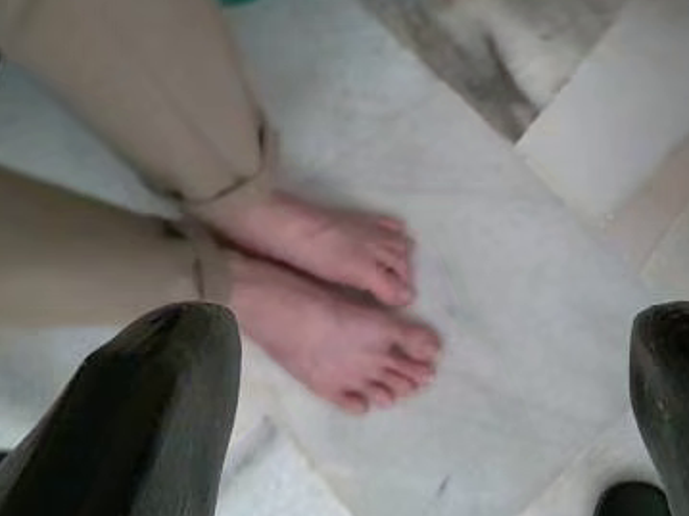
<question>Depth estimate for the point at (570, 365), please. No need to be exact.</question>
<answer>Approx. 63 centimetres.</answer>
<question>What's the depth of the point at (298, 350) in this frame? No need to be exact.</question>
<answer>Approx. 66 centimetres.</answer>
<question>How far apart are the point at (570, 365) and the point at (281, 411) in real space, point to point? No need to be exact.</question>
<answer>Approx. 26 centimetres.</answer>
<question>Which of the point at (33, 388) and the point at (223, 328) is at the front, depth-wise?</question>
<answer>The point at (223, 328).</answer>
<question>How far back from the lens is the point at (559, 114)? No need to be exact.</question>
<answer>Approx. 68 centimetres.</answer>
